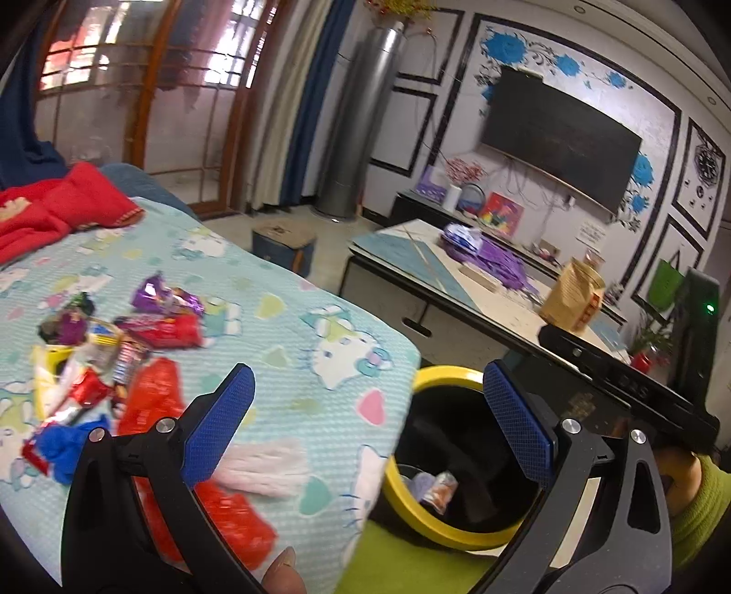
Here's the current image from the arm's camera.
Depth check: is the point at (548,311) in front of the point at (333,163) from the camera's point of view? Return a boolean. True
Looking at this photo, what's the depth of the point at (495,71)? Approximately 1.6 m.
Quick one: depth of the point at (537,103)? Approximately 1.5 m.
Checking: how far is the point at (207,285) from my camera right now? Approximately 0.3 m.
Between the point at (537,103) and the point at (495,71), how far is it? Approximately 0.5 m.
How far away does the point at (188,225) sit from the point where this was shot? Approximately 0.4 m.
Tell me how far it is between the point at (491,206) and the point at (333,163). Approximately 1.3 m.
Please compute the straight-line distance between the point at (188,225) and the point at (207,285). Approximately 0.2 m.
